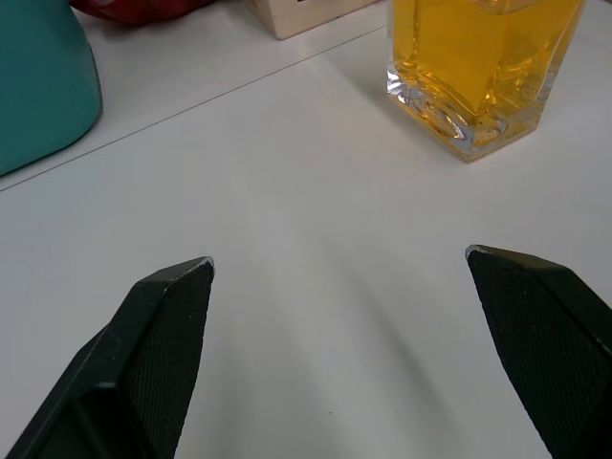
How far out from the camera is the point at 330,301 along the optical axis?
179 millimetres

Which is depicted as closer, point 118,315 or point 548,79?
point 118,315

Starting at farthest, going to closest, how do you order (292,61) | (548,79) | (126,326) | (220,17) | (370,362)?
(220,17), (292,61), (548,79), (370,362), (126,326)

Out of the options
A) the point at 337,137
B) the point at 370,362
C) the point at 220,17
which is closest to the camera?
the point at 370,362

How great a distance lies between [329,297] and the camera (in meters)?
0.180

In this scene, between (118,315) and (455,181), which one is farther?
(455,181)

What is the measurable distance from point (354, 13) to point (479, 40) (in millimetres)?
205

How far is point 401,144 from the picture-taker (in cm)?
23.8

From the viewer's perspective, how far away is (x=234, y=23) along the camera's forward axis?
1.269 ft

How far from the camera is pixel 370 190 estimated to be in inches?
8.59

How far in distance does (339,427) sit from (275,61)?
29.0cm

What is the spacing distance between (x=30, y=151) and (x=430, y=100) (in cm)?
29.0

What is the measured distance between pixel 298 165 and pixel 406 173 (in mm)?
67

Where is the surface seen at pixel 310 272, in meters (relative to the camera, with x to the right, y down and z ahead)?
(0.003, 0.022, 0.191)

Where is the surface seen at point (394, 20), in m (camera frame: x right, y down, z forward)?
(0.053, -0.122, 0.220)

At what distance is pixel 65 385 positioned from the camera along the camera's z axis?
0.186 ft

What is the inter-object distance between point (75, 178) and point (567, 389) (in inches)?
12.37

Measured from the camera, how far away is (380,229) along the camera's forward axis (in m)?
0.200

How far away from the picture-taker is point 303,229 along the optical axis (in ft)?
0.685

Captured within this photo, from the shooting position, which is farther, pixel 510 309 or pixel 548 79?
pixel 548 79

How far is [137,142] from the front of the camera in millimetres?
292

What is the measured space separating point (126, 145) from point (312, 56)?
0.555ft

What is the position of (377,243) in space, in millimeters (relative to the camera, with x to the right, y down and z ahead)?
(37, 8, 195)
